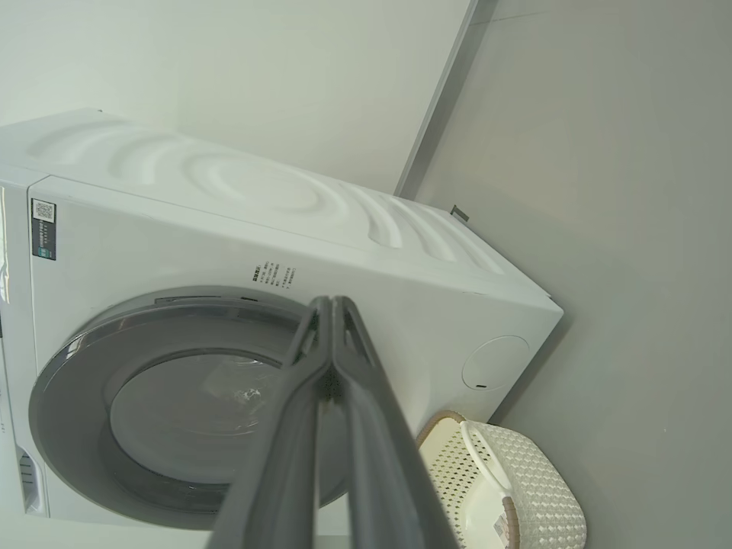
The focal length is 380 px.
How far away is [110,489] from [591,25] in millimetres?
1012

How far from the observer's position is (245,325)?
1.291 feet

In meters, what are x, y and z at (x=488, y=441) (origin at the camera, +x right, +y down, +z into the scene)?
(0.153, 0.209, 0.475)

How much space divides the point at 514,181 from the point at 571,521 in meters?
0.53

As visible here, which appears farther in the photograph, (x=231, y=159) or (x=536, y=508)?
(x=231, y=159)

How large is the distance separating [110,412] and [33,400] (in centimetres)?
8.6

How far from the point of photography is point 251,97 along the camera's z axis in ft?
2.75

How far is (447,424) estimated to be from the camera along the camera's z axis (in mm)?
519

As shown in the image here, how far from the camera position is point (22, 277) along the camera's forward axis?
0.34 m

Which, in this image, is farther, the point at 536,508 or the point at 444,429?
the point at 444,429

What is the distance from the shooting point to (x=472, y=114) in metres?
0.90

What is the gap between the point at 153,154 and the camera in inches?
19.49

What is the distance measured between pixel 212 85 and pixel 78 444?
74.8cm

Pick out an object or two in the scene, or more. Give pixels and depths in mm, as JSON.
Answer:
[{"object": "door", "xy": [174, 405], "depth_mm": 462}]

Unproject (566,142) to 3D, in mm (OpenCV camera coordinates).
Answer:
(305, -202, 624)

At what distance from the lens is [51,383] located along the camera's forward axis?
35.4 cm

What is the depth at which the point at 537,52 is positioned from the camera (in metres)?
0.74

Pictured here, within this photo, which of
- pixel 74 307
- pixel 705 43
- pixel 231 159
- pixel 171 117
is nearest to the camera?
pixel 74 307
